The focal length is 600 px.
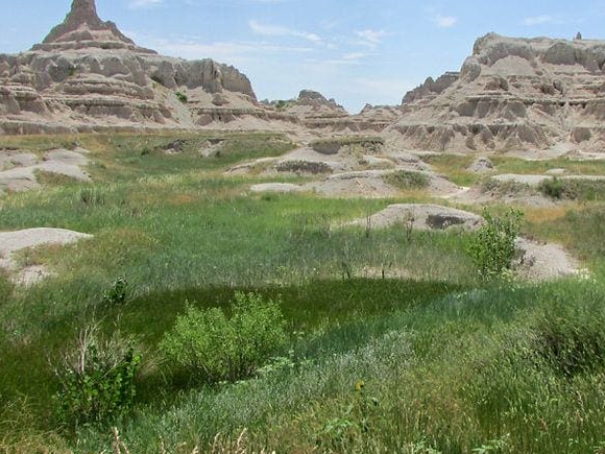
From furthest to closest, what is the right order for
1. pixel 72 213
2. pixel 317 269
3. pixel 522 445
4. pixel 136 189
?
pixel 136 189 > pixel 72 213 > pixel 317 269 > pixel 522 445

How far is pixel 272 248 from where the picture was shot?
18168 millimetres

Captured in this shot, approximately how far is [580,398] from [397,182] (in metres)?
35.6

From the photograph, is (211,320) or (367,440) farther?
(211,320)

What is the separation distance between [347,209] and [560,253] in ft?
36.3

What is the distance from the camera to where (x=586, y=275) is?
14918 mm

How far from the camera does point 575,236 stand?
811 inches

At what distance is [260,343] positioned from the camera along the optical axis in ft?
27.8

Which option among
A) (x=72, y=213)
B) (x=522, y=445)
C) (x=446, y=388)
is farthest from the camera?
(x=72, y=213)

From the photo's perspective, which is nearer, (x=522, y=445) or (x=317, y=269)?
(x=522, y=445)

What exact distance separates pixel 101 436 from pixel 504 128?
71345mm

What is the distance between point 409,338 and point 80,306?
659 cm

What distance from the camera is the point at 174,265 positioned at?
15683 millimetres

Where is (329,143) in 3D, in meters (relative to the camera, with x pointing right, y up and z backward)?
(2.44, 7.44, -53.62)

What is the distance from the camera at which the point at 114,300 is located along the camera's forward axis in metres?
12.2

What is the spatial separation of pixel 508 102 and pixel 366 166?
118 ft

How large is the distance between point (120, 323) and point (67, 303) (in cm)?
172

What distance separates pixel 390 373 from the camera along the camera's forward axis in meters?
6.11

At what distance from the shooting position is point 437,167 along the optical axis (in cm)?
5722

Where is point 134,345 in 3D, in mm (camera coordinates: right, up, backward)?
(-2080, -1488, -8012)

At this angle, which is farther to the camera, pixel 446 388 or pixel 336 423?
pixel 446 388

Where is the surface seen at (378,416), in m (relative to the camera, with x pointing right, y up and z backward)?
(0.57, -1.41, -4.48)

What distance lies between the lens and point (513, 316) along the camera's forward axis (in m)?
8.38
